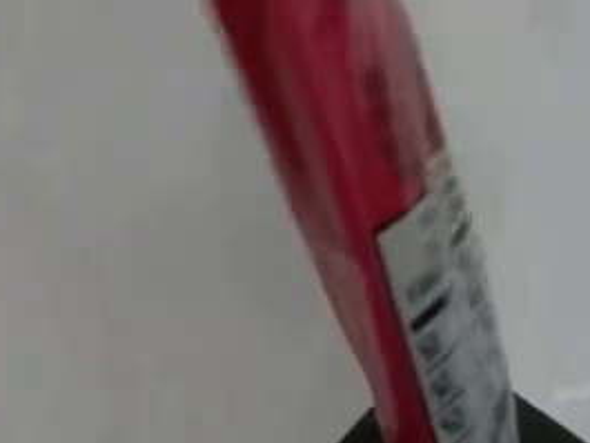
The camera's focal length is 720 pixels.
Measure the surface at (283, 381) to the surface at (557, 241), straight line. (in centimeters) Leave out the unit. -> 9
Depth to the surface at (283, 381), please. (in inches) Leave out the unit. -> 8
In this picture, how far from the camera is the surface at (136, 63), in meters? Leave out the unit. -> 0.24
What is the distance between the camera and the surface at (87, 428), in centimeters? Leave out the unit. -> 20
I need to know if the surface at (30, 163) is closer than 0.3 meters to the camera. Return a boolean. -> True
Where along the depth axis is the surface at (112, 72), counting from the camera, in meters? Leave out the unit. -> 0.24
